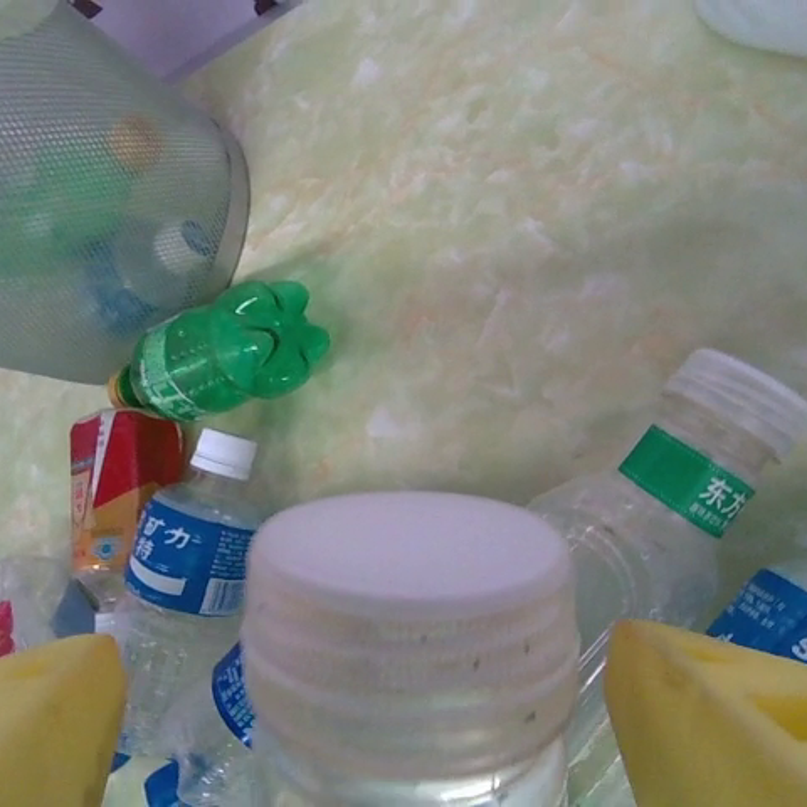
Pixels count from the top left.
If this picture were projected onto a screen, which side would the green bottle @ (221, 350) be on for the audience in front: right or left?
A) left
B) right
A) left

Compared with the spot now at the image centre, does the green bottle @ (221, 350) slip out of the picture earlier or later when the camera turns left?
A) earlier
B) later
B) later

